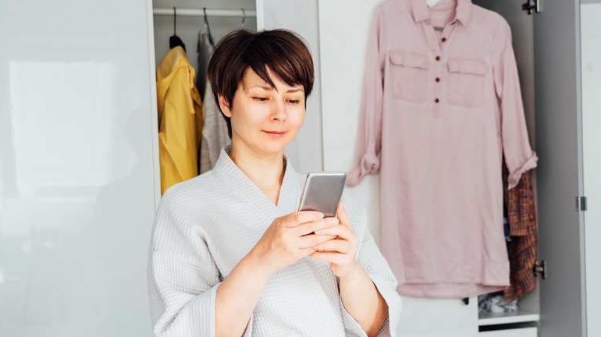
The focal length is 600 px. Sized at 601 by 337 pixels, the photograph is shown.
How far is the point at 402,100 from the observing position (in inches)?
97.5

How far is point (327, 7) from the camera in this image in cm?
243

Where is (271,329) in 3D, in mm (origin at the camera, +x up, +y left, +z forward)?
(-296, 54, 1112)

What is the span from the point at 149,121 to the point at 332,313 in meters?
1.38

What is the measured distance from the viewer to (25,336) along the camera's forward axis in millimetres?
2154

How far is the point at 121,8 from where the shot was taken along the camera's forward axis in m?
2.27

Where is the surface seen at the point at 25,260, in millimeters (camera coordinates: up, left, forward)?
(-331, 983, 2162)

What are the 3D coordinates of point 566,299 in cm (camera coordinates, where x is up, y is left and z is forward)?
(-54, -110, 250)

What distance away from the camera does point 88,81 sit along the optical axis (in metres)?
2.24

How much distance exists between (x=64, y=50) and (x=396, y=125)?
1311 millimetres

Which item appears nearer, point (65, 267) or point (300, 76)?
point (300, 76)

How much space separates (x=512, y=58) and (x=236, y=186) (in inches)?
71.2

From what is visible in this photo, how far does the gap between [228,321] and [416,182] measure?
1.58m

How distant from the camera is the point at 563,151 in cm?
251

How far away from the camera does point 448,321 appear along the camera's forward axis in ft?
8.34

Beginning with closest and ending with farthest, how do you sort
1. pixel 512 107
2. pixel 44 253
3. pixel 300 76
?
pixel 300 76 < pixel 44 253 < pixel 512 107

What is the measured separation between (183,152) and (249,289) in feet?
4.81

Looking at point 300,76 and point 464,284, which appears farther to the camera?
point 464,284

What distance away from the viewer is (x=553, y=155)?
8.45 feet

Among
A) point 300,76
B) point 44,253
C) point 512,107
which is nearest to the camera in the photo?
point 300,76

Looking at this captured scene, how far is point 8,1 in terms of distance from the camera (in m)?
2.16

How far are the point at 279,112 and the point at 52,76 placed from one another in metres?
1.42
